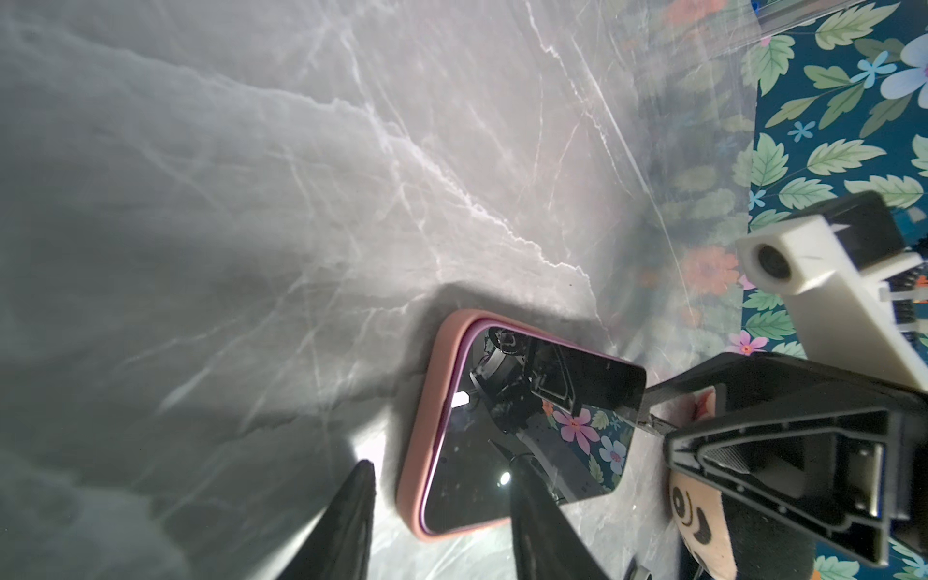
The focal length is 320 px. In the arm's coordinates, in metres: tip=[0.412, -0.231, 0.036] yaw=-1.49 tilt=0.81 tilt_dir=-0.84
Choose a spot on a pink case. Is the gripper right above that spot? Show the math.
Pink case: pixel (427, 412)
Going straight down, the gripper lands at: (420, 465)
Error right in the picture ≈ 0.006 m
Error up in the picture ≈ 0.014 m
Picture right, in the arm's axes = (cos(yaw), sin(yaw)) = (cos(-1.49), sin(-1.49)) = (0.081, -0.997)
Picture up, in the arm's axes = (-sin(yaw), cos(yaw)) = (0.997, 0.081)
Move = error right × picture right + error up × picture up = 0.006 × (0.081, -0.997) + 0.014 × (0.997, 0.081) = (0.014, -0.005) m
Goal = tip + move = (0.412, -0.231) + (0.014, -0.005) = (0.426, -0.236) m
Length of the move = √(0.014² + (-0.005)²) = 0.015 m
Lined up (within 0.02 m)? 0.015 < 0.02, so yes
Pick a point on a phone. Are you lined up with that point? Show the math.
Phone: pixel (527, 432)
Going straight down, the gripper lands at: (420, 465)
Error right in the picture ≈ 0.050 m
Error up in the picture ≈ -0.002 m
Picture right, in the arm's axes = (cos(yaw), sin(yaw)) = (cos(-1.49), sin(-1.49)) = (0.081, -0.997)
Picture up, in the arm's axes = (-sin(yaw), cos(yaw)) = (0.997, 0.081)
Move = error right × picture right + error up × picture up = 0.050 × (0.081, -0.997) + (-0.002) × (0.997, 0.081) = (0.002, -0.050) m
Goal = tip + move = (0.412, -0.231) + (0.002, -0.050) = (0.414, -0.281) m
Length of the move = √(0.002² + (-0.050)²) = 0.050 m
Lined up (within 0.02 m)? 0.050 ≥ 0.02, so no
